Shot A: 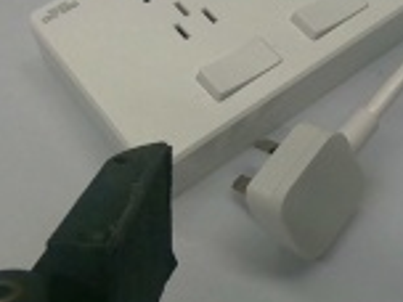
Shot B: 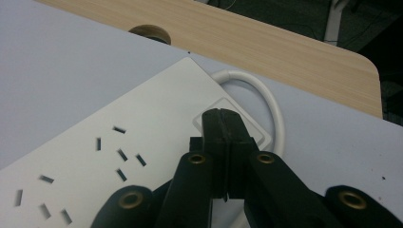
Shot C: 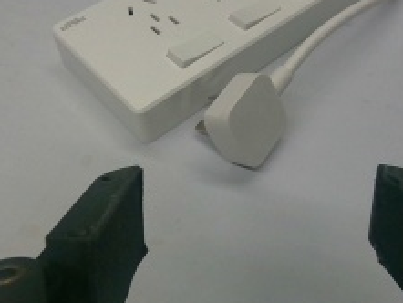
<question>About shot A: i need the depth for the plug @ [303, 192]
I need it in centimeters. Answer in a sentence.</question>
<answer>In camera coordinates, the plug @ [303, 192] has a depth of 17.4 cm.</answer>
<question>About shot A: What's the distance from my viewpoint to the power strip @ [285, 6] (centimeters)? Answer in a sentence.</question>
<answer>The camera sees the power strip @ [285, 6] at a depth of 21.9 cm.</answer>
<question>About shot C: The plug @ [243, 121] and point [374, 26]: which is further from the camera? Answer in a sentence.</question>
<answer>Of the pair the plug @ [243, 121] and point [374, 26], the one farther out is point [374, 26].</answer>
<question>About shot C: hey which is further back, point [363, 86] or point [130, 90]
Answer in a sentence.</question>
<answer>Of the pair point [363, 86] and point [130, 90], the one farther out is point [363, 86].</answer>
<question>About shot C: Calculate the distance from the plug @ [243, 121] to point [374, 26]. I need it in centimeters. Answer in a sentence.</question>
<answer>Measured point to point, the plug @ [243, 121] and point [374, 26] are 14.2 cm apart.</answer>
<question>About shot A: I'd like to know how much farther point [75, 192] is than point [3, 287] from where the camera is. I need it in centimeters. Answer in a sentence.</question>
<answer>Subtracting the depth of point [3, 287] from that of point [75, 192] gives 14.4 cm.</answer>
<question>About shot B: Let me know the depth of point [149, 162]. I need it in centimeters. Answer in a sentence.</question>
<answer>The distance between the camera and point [149, 162] comes out to 11.6 cm.</answer>
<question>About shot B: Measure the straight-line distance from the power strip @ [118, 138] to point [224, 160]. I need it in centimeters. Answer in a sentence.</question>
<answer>The real-world distance between the power strip @ [118, 138] and point [224, 160] is approximately 7.1 cm.</answer>
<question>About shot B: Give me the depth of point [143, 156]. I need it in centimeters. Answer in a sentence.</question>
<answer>The z-distance from the camera to point [143, 156] is 11.7 cm.</answer>
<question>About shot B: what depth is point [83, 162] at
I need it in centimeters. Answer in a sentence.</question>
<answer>Measured from the camera, point [83, 162] is 11.3 cm away.</answer>
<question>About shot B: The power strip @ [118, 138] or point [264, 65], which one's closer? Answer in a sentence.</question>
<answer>Between point [264, 65] and the power strip @ [118, 138], the one that comes first in depth is the power strip @ [118, 138].</answer>
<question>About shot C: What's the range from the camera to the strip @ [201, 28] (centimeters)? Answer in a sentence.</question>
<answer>Measured from the camera, the strip @ [201, 28] is 22.2 cm away.</answer>
